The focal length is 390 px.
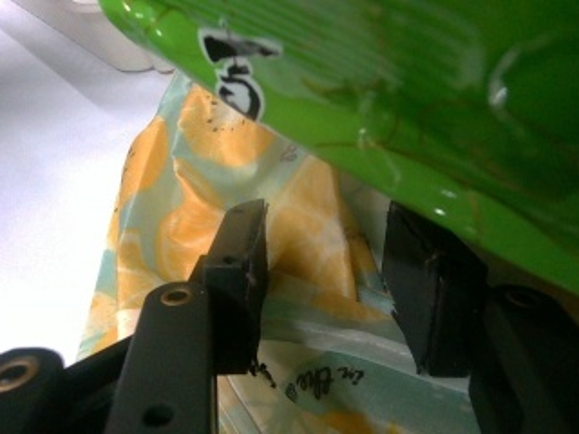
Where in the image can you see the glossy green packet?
[446,100]

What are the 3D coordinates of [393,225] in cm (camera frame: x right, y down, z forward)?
(2.5, 0.2, 9.4)

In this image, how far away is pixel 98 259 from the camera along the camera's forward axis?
0.14 m

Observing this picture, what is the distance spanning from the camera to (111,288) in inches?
4.44

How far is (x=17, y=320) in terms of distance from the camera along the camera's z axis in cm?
13.5

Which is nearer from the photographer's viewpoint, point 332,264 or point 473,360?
point 473,360

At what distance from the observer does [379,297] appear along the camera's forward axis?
0.10m

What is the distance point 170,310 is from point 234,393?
30 millimetres

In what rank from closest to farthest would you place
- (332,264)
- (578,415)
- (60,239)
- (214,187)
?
(578,415), (332,264), (214,187), (60,239)

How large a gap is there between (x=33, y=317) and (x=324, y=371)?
108 millimetres

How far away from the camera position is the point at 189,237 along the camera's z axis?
0.12m

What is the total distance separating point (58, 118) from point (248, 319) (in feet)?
0.56

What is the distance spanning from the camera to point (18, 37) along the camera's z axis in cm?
23.8

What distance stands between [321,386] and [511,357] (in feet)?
0.13

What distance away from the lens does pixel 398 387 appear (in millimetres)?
83

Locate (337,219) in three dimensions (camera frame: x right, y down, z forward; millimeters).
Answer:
(13, 1, 106)

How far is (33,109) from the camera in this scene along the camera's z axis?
19.7cm

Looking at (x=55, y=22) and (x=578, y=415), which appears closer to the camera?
(x=578, y=415)
